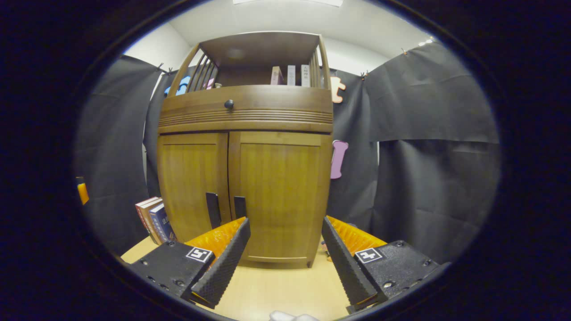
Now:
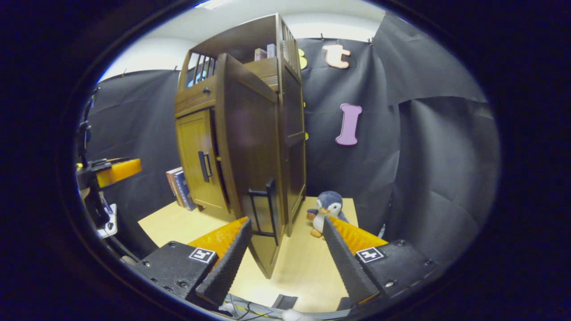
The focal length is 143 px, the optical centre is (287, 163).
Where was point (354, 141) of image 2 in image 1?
[339, 174]
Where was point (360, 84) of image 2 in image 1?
[349, 121]
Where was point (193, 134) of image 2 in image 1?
[191, 163]
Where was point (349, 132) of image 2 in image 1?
[336, 167]
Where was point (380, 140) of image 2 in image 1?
[360, 173]
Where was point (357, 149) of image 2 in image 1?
[340, 181]
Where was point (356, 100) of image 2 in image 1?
[345, 136]
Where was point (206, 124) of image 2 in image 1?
[219, 153]
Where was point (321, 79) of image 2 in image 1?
hidden
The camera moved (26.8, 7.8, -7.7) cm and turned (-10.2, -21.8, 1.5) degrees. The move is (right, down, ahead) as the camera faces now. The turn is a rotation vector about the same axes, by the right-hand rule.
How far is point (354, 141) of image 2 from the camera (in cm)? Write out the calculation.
Same point in image 1: (339, 174)
Lens distortion: too large to triangulate
Estimated depth ~ 82.8 cm
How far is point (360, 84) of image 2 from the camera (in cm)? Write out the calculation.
Same point in image 1: (349, 121)
Lens distortion: too large to triangulate
Estimated depth ~ 70.0 cm
